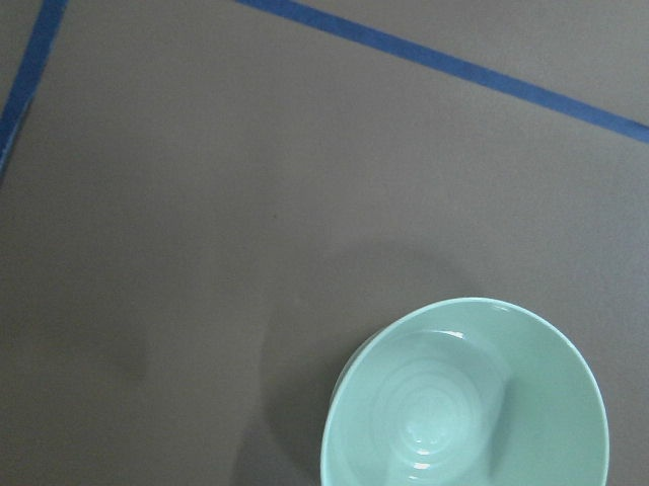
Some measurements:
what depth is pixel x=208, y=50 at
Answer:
9 inches
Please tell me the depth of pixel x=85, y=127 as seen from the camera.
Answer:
8 inches
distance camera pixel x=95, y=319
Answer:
8 inches
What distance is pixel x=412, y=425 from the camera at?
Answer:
9 inches
